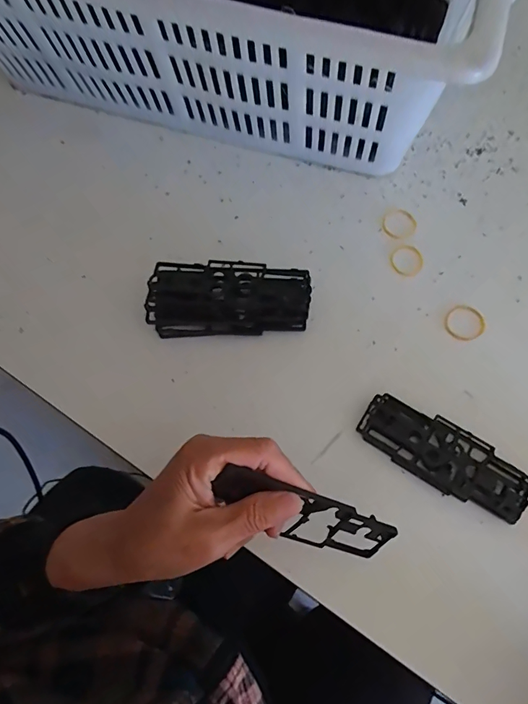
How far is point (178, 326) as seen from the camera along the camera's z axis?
0.346 meters

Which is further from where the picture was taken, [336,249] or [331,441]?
[336,249]

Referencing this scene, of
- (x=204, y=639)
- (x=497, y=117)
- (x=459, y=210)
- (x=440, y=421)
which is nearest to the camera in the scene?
(x=440, y=421)

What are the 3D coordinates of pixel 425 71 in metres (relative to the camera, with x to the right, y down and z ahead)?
(0.110, -0.188, 0.294)

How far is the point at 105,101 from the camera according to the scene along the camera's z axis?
43.8 centimetres

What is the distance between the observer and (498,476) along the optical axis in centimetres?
29.7

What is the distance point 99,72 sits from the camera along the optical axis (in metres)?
0.412

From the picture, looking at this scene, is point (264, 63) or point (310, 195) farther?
point (310, 195)

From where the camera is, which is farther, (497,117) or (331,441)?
(497,117)

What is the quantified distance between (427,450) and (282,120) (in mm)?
304

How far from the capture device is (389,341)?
13.73 inches

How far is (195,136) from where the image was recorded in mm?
440

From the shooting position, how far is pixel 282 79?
1.125ft

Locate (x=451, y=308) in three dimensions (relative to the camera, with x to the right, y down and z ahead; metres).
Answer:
(0.160, -0.036, 0.358)

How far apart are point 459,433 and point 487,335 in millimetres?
94

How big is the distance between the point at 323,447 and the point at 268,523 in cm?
9.9

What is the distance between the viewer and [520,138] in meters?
0.429

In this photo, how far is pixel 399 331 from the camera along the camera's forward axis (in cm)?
35.2

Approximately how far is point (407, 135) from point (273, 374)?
0.231 m

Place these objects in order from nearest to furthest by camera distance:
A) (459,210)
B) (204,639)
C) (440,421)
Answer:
1. (440,421)
2. (204,639)
3. (459,210)

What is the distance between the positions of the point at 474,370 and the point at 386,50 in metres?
0.238

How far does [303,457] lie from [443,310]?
0.566ft

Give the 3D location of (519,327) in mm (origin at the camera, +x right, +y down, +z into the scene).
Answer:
(215, -20, 349)
